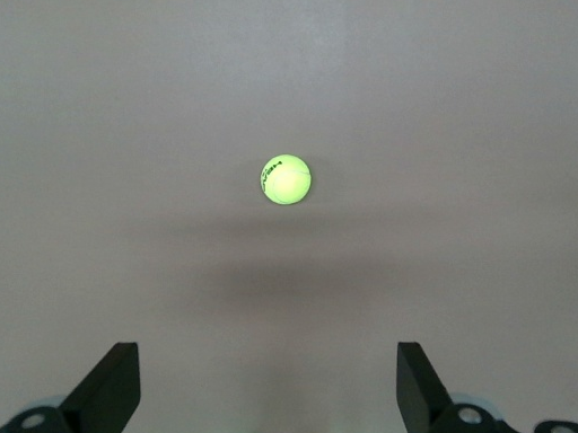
> How big is the gap between the gripper tips and the ball?
A) 224 mm
B) 396 mm
B
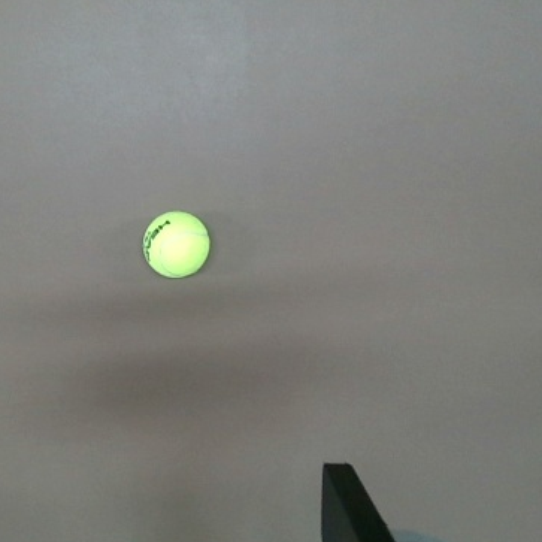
> How big is the gap between the gripper tips and the ball?
A) 395 mm
B) 860 mm
A
